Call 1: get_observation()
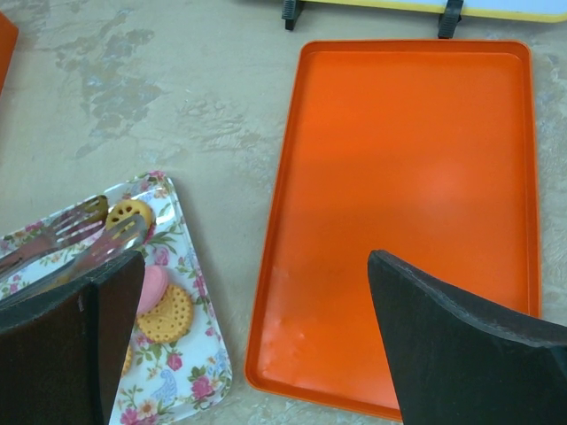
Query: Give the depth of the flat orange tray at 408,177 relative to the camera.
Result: 33.2 cm
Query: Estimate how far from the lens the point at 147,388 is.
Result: 30.1 cm
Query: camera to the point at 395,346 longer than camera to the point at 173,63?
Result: no
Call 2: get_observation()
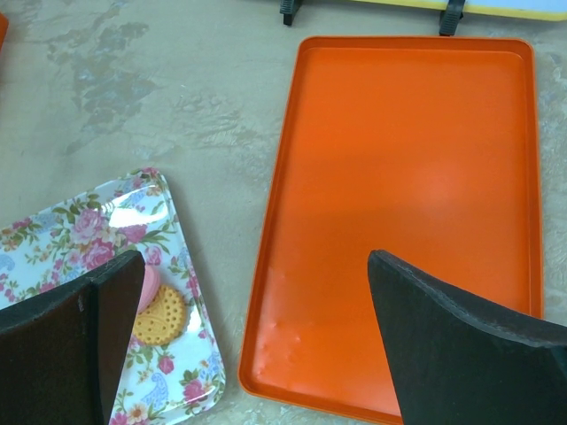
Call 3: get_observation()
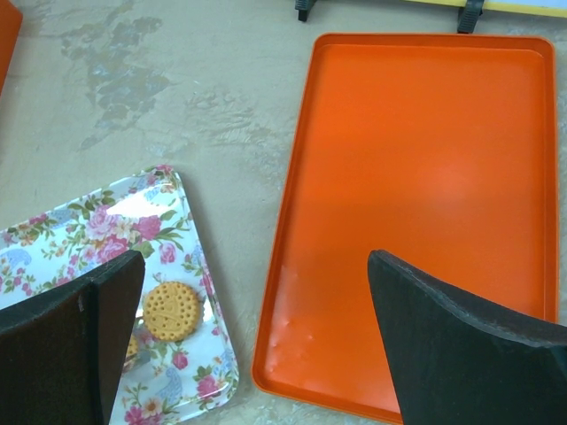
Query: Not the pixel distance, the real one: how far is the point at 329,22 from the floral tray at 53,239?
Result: 34.3 cm
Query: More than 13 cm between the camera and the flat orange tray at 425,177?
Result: yes
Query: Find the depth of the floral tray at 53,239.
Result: 35.2 cm
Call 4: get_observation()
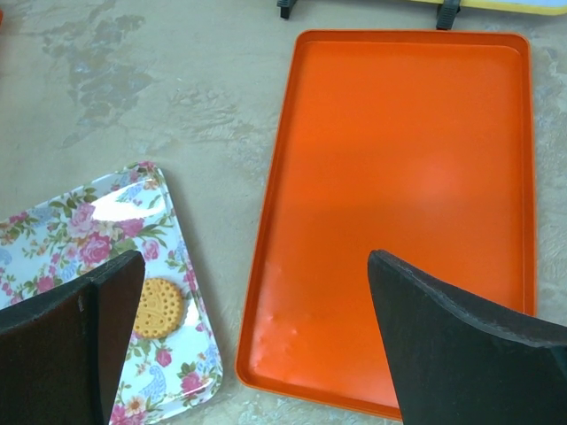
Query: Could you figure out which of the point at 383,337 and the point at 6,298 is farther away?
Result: the point at 6,298
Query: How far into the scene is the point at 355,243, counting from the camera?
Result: 31.2 cm
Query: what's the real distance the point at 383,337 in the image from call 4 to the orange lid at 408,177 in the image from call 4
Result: 21.4 cm
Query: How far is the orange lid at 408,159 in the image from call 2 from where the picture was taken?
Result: 33.0 cm
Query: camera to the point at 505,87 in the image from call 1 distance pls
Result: 34.7 cm
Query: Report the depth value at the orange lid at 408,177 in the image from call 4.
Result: 32.5 cm
